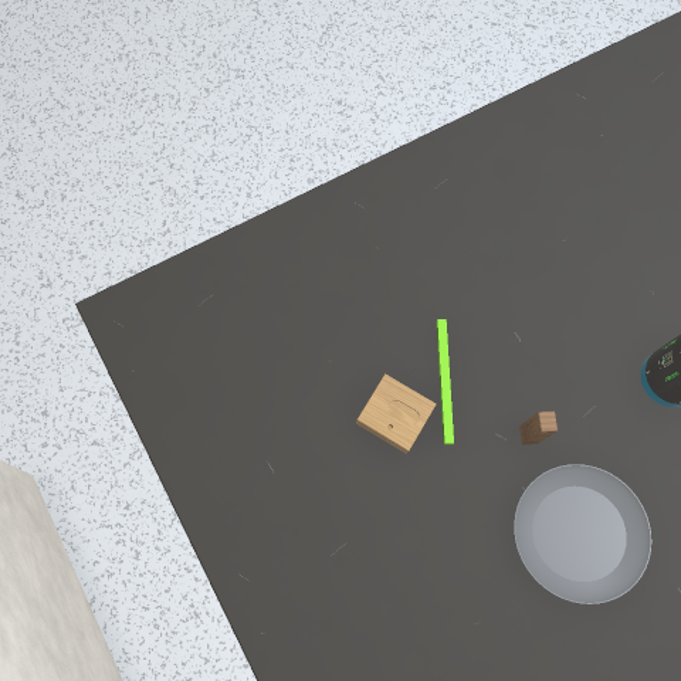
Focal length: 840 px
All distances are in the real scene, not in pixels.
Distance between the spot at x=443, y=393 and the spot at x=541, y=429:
11.9 centimeters
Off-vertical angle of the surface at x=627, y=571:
65°
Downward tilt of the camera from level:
73°
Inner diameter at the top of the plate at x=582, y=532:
14.0 centimeters
